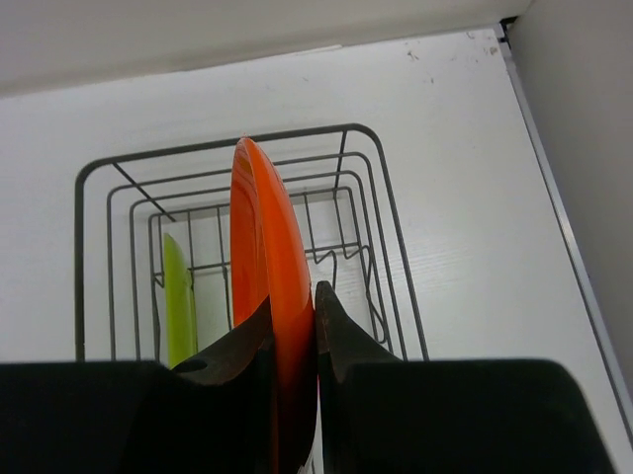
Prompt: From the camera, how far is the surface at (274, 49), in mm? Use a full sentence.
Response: From where the picture was taken, the surface at (274, 49) is about 465 mm away.

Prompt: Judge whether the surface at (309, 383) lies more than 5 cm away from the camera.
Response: yes

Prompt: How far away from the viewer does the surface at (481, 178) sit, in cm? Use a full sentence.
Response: The depth of the surface at (481, 178) is 43.0 cm.

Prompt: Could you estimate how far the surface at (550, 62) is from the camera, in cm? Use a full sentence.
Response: The surface at (550, 62) appears at a camera distance of 45.7 cm.

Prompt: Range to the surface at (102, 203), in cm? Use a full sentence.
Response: The depth of the surface at (102, 203) is 42.2 cm.

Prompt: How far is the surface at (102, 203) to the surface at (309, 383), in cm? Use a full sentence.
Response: The segment joining the surface at (102, 203) and the surface at (309, 383) has a length of 40.0 cm.

